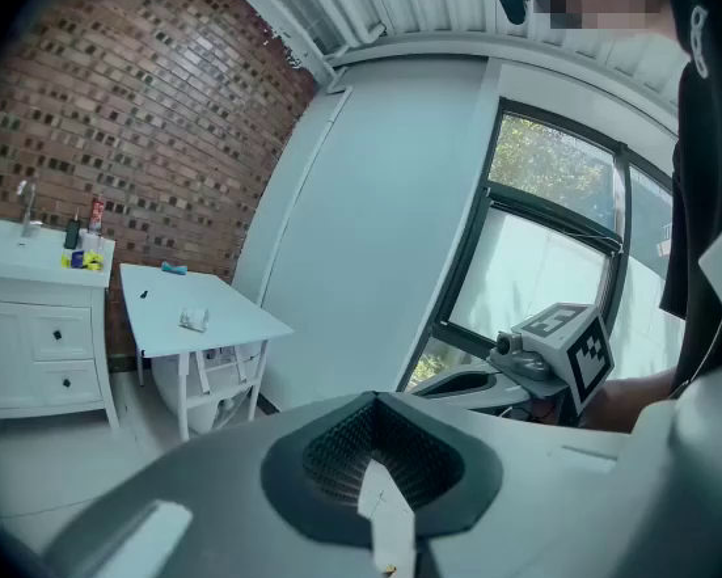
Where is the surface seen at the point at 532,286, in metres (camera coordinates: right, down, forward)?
(0.940, -0.024, 0.866)

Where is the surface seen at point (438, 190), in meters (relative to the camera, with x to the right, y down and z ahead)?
(0.363, -0.477, 0.857)

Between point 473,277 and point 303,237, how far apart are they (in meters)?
1.011

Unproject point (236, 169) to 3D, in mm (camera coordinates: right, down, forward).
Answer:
(-859, -818, 1144)

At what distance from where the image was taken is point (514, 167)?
863 mm

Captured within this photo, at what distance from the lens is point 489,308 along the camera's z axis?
954 mm

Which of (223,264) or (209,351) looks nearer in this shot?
(209,351)

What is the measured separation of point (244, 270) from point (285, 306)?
20.58 inches

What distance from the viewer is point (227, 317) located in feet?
2.378

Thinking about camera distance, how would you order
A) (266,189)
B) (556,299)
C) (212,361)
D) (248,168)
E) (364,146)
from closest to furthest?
(212,361) → (556,299) → (364,146) → (248,168) → (266,189)

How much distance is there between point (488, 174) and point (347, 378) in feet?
4.445

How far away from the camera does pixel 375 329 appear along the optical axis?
3.036ft

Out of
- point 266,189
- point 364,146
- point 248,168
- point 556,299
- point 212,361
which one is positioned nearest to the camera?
point 212,361

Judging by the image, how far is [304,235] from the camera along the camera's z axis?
115.4cm

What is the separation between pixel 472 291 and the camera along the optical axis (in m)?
0.996

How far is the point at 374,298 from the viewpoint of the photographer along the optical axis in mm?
942

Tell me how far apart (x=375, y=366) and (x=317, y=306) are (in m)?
0.444

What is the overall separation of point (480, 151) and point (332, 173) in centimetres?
83.7

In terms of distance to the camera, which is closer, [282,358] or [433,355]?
[433,355]

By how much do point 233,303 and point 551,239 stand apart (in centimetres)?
173.4

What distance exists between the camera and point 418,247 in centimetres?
87.4

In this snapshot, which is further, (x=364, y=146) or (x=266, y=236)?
(x=266, y=236)

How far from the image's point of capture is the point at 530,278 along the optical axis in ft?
2.873
